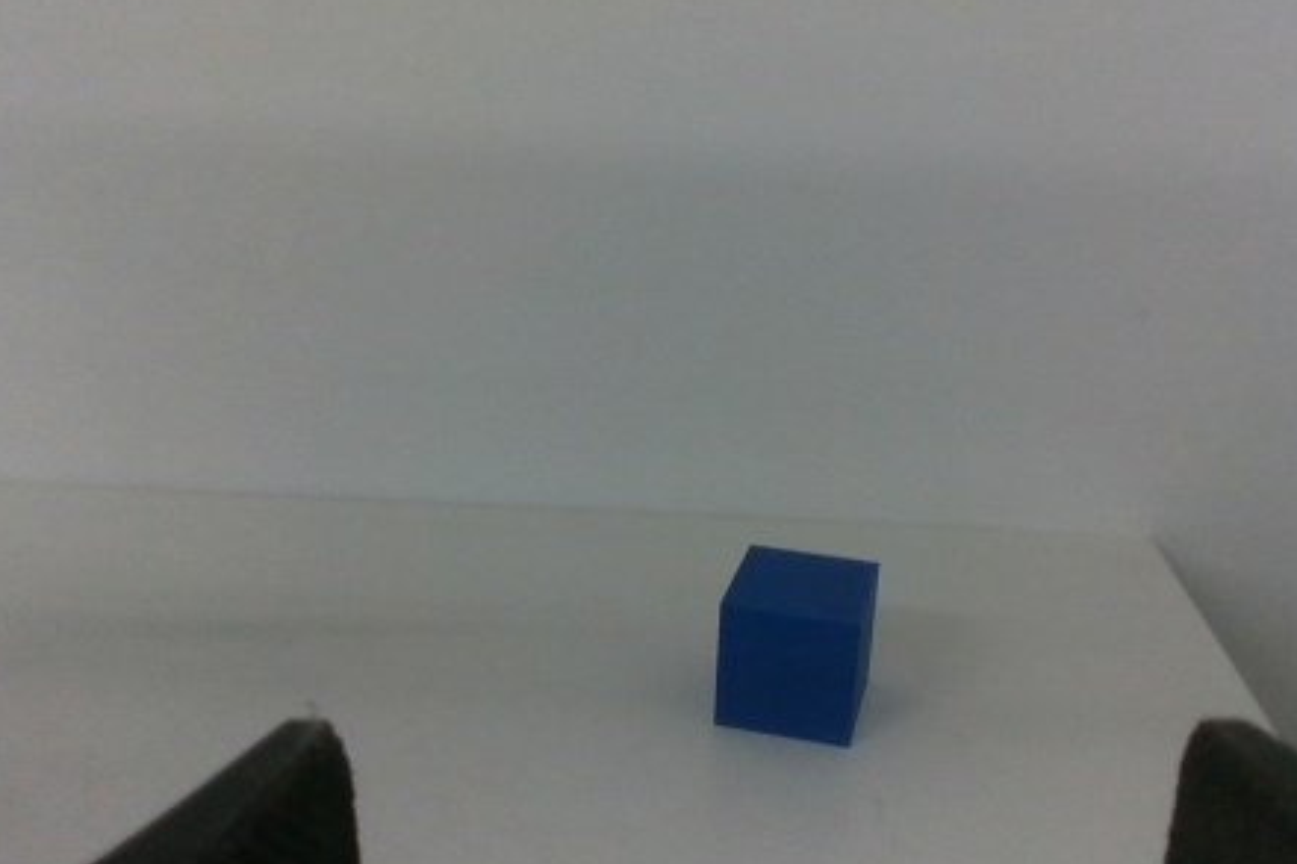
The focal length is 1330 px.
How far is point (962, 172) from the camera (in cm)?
59.2
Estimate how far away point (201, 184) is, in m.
0.611
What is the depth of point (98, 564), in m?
0.595
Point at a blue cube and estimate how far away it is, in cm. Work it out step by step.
Location: (800, 644)
Opposite edges: (780, 735), (807, 552)
Size in pixels = √((807 - 780)² + (735 - 552)²) = 185 px
True size ≈ 6.8 cm
Depth = focal length × true size / size in pixels = 1330 × 6.8 / 185 = 48.9 cm
